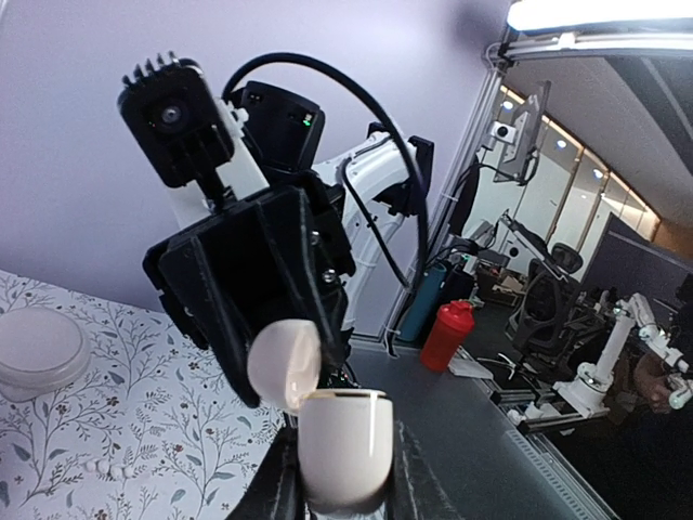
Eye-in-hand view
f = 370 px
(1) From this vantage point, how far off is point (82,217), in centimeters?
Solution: about 58.6 cm
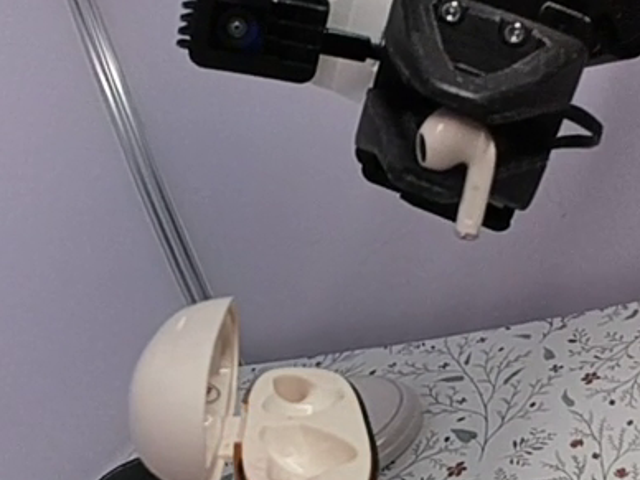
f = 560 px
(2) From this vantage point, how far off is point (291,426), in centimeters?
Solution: about 9.2 cm
